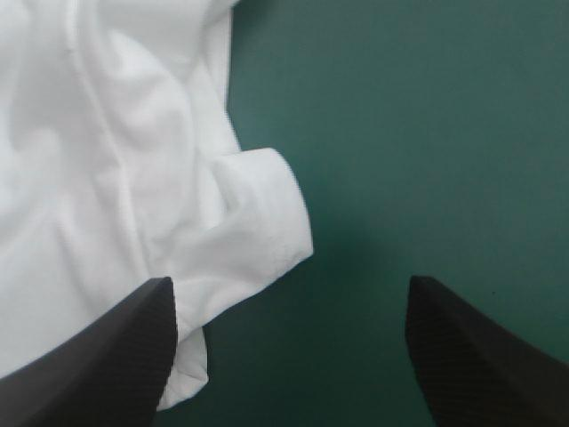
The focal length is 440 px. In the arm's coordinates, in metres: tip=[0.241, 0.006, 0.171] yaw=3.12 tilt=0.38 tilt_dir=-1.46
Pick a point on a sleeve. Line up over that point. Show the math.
Sleeve: pixel (257, 213)
Where the gripper would land: (294, 267)
Error right in the image ≈ -0.017 m
Error up in the image ≈ 0.024 m
Image right, in the arm's axes = (cos(yaw), sin(yaw)) = (cos(3.12), sin(3.12)) = (-1.000, 0.022)
Image up, in the arm's axes = (-sin(yaw), cos(yaw)) = (-0.022, -1.000)
Move = error right × image right + error up × image up = -0.017 × (-1.000, 0.022) + 0.024 × (-0.022, -1.000) = (0.016, -0.024) m
New position = tip + move = (0.241, 0.006) + (0.016, -0.024) = (0.257, -0.018) m
Length of the move = √(0.016² + (-0.024)²) = 0.029 m
Already lined up (within 0.02 m)? 0.029 ≥ 0.02, so no
